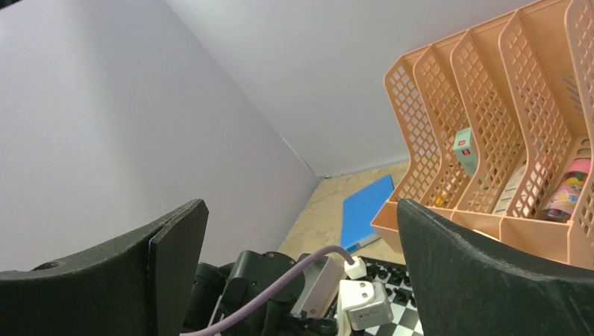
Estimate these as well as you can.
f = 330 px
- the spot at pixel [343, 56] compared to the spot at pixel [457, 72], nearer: spot at pixel [457, 72]
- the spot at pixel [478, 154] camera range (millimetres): 552
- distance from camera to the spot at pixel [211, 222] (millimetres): 936
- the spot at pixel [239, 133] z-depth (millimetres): 1048
